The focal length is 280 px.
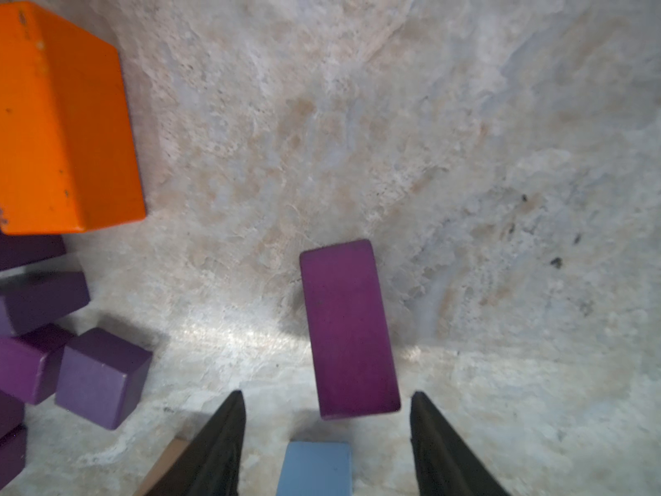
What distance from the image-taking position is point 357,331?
96 millimetres

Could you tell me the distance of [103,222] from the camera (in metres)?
0.095

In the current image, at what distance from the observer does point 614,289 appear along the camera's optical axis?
0.105 meters

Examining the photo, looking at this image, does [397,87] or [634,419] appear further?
[634,419]

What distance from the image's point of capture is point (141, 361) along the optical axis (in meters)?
0.123

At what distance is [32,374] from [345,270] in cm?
13.5

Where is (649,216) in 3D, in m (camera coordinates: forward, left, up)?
(0.099, -0.114, 0.011)

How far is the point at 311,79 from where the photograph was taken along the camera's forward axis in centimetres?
9.7

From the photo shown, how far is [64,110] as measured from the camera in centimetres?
8.4

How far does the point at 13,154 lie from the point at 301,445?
0.477 feet

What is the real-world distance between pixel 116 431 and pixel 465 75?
21.0cm

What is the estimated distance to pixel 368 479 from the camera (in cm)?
13.3

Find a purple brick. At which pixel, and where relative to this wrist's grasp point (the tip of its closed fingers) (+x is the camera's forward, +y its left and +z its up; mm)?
(348, 326), offset (2, -4, 25)

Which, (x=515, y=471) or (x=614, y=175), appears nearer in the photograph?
(x=614, y=175)

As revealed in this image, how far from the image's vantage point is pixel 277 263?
0.371ft

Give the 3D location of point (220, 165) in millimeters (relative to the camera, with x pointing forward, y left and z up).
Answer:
(106, 42, 29)

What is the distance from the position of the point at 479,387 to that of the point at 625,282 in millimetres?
66

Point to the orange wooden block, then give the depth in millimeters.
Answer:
[49, 124], 81 millimeters
